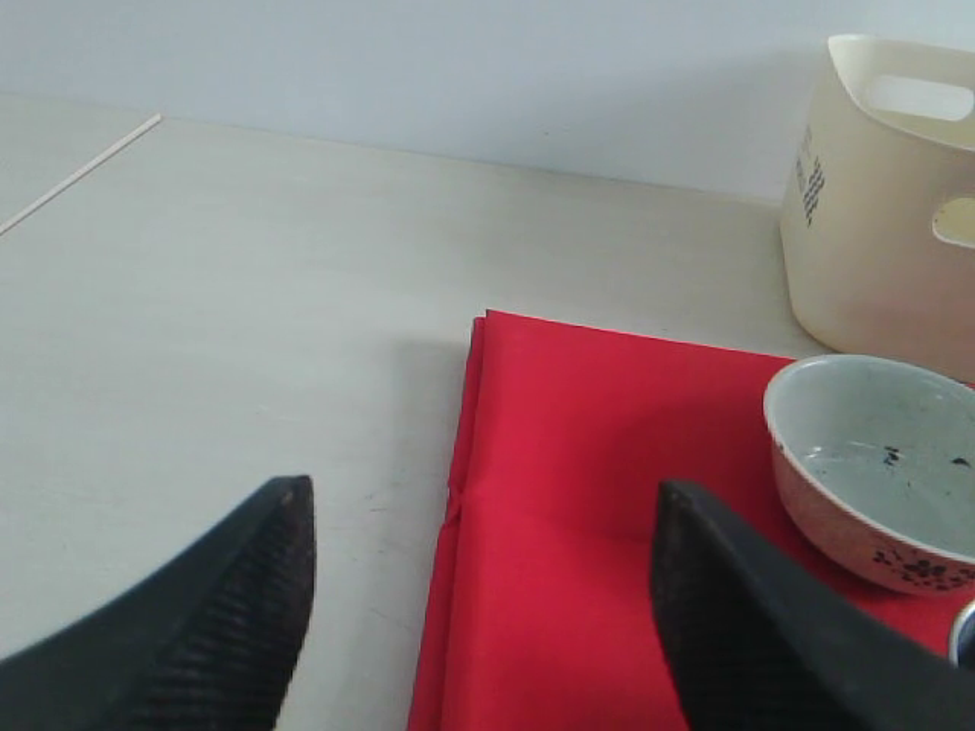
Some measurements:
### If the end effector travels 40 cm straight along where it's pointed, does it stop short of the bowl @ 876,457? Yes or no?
no

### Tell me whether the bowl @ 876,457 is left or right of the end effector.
right

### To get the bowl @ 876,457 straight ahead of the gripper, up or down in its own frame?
down

